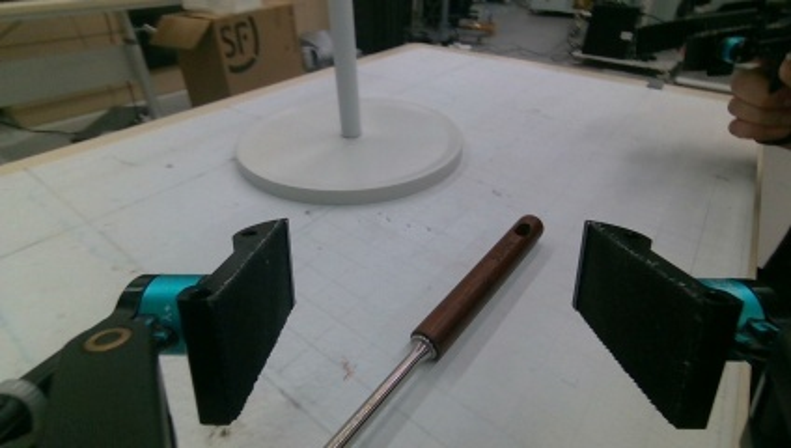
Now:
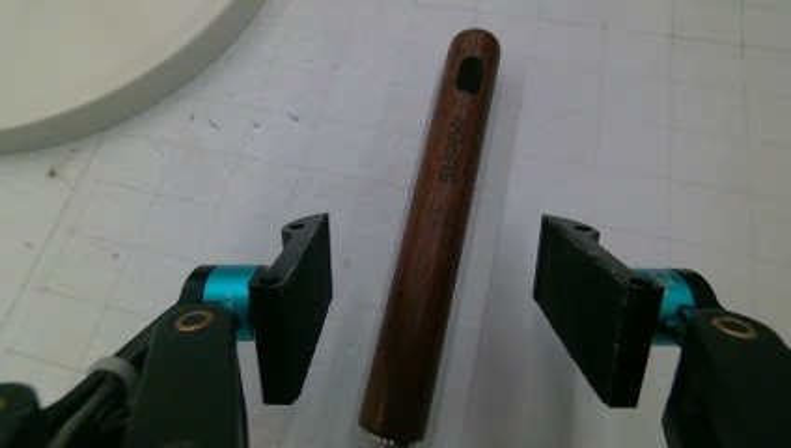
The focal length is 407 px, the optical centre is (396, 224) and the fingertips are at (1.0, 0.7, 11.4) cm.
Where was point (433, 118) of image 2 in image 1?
[498, 242]
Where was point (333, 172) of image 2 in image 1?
[438, 253]
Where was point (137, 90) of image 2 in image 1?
[363, 194]
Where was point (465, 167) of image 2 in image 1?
[507, 260]
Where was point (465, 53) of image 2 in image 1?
[524, 222]
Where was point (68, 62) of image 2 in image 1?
[339, 176]
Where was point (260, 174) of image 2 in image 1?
[402, 242]
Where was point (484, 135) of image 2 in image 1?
[523, 257]
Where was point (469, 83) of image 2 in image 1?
[521, 232]
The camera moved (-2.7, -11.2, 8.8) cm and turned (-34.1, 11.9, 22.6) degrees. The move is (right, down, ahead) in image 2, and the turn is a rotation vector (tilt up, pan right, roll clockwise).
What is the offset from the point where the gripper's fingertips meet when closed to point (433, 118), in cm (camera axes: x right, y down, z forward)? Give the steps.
Same point in image 1: (498, 242)
Lens distortion: small
Without the rotation = (498, 242) rotated by (34.1, -11.9, -22.6) degrees = (367, -49)
Parallax in y = -49 − 118 = -167 px
Pixels from centre = -49 − 224 = -273 px
Depth = (focal length × move down − pixels from centre × move ahead) ÷ parallax = (407 × (-11.2) − (-273) × 8.8) ÷ (-167) = (-4558.4 − (-2402.4)) ÷ (-167) = -2156 ÷ (-167) = 12.9 cm
Right of the camera = (x − centre x) × depth ÷ focal length = (433 − 396) × 12.9 ÷ 407 = 1.2 cm
Down from the camera = (y − centre y) × depth ÷ focal length = (118 − 224) × 12.9 ÷ 407 = -3.4 cm
From the fingertips = (right, down, depth) − fingertips = (1.2, -3.4, 12.9) − (1.0, 0.7, 11.4) = (0.2, -4.1, 1.5) cm
Is that point where the fingertips would close? no
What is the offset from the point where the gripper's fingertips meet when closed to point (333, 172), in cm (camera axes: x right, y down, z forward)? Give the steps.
Same point in image 1: (438, 253)
Lens distortion: small
Without the rotation = (438, 253) rotated by (34.1, -11.9, -22.6) degrees = (308, -9)
Parallax in y = -9 − 172 = -181 px
Pixels from centre = -9 − 224 = -233 px
Depth = (focal length × move down − pixels from centre × move ahead) ÷ parallax = (407 × (-11.2) − (-233) × 8.8) ÷ (-181) = (-4558.4 − (-2050.4)) ÷ (-181) = -2508 ÷ (-181) = 13.9 cm
Right of the camera = (x − centre x) × depth ÷ focal length = (333 − 396) × 13.9 ÷ 407 = -2.2 cm
Down from the camera = (y − centre y) × depth ÷ focal length = (172 − 224) × 13.9 ÷ 407 = -1.8 cm
From the fingertips = (right, down, depth) − fingertips = (-2.2, -1.8, 13.9) − (1.0, 0.7, 11.4) = (-3.2, -2.5, 2.5) cm
Is that point where the fingertips would close? no
